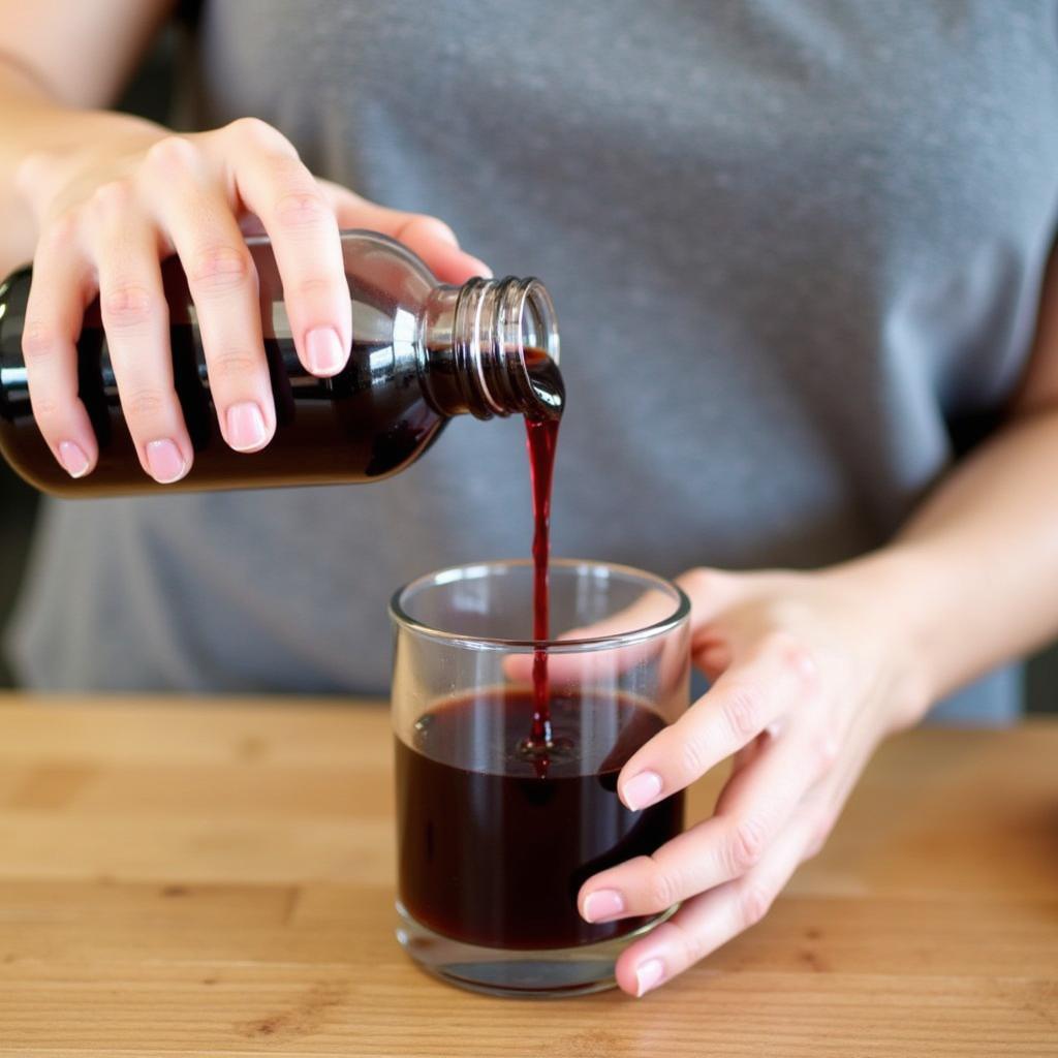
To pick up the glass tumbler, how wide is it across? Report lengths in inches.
2.8
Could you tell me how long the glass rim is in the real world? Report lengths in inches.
2.9
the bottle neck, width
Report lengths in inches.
1.5
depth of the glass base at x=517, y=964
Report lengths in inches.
19.2
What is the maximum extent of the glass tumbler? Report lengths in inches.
4.2
